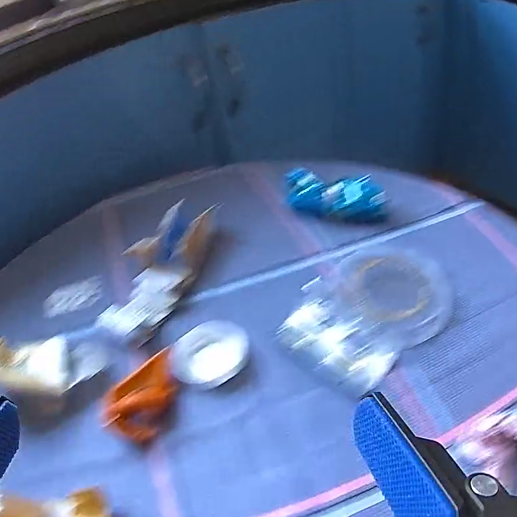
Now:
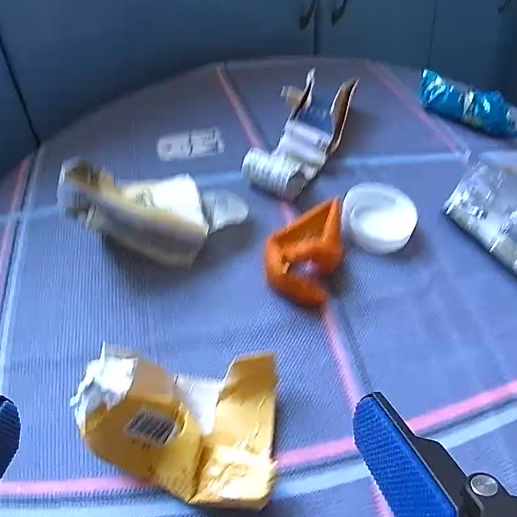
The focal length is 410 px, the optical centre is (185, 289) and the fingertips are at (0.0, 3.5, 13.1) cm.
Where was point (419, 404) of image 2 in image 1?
out of view
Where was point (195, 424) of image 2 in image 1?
out of view
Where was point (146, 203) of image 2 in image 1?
[24, 368]
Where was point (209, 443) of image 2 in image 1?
out of view
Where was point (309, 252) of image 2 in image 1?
[135, 403]
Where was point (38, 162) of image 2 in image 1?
out of view
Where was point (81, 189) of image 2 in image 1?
out of view
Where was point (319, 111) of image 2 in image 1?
[176, 250]
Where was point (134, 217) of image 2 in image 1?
[13, 384]
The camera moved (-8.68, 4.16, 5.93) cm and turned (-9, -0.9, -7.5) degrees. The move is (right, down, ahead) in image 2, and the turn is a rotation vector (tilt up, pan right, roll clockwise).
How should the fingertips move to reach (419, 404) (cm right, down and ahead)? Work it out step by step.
In image 1: out of view, so can't triangulate
Estimated depth: about 14.4 cm
Right of the camera: about 9.6 cm
Down from the camera: about 4.7 cm
Offset = (right, down, depth) - fingertips = (9.6, 4.7, 14.4) - (0.0, 3.5, 13.1) = (9.6, 1.2, 1.3) cm
Is that point where the fingertips would close? no
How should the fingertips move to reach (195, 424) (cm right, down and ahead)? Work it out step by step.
In image 1: out of view, so can't triangulate
Estimated depth: about 13.7 cm
Right of the camera: about 0.3 cm
Down from the camera: about 4.7 cm
Offset = (right, down, depth) - fingertips = (0.3, 4.7, 13.7) - (0.0, 3.5, 13.1) = (0.3, 1.2, 0.6) cm
Is that point where the fingertips would close? maybe
